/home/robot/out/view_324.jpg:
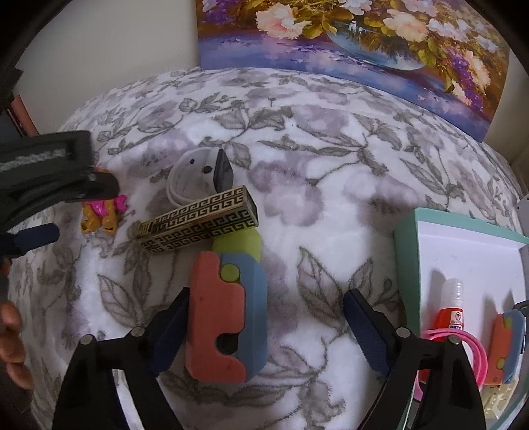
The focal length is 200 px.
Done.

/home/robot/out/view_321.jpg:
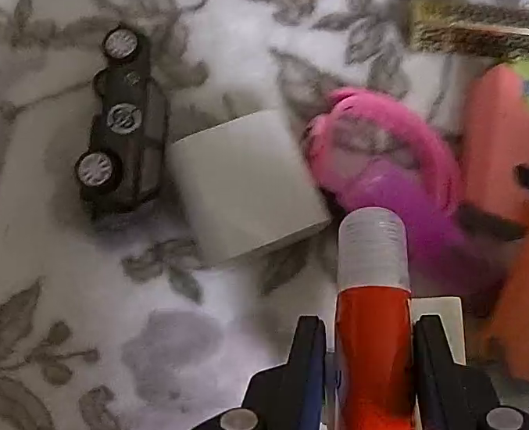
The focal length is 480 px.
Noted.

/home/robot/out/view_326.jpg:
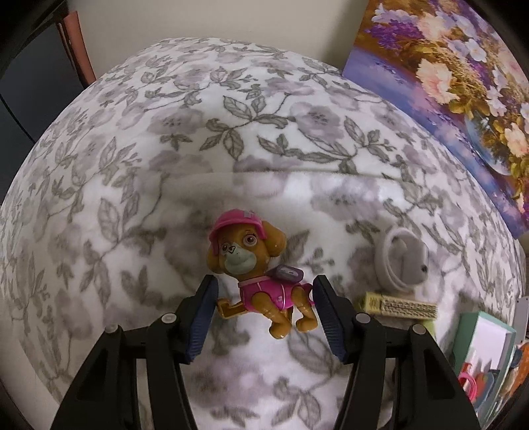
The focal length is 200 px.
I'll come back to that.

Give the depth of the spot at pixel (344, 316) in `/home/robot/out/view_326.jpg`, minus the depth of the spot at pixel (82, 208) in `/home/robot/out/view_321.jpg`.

-9.6 cm

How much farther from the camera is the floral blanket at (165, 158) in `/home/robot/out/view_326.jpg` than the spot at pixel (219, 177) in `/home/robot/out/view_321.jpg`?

3.1 cm

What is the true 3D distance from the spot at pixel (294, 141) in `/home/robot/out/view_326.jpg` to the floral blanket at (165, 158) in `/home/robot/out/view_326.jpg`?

about 13.4 cm

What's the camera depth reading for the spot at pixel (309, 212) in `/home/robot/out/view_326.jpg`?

about 17.0 cm

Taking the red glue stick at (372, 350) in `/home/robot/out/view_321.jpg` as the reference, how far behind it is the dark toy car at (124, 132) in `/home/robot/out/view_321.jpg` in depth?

about 4.0 cm

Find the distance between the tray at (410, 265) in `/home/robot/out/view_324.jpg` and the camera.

about 9.9 cm

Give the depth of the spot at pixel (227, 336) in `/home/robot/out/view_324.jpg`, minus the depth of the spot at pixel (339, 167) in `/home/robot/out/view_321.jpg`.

-9.0 cm

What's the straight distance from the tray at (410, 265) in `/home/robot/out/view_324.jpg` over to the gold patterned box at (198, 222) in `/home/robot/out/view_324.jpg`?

about 12.5 cm

